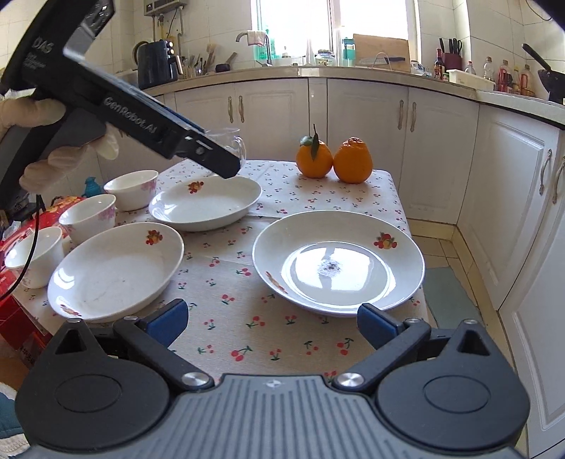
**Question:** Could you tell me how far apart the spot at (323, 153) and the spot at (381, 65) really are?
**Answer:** 48.3 in.

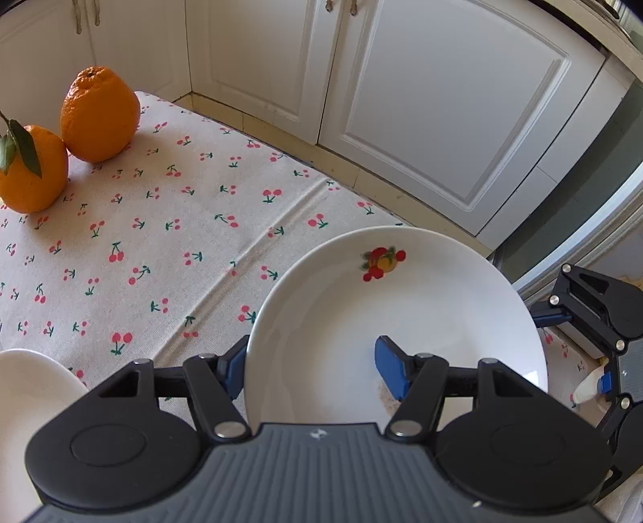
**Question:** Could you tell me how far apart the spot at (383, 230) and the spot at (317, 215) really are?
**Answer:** 2.7 in.

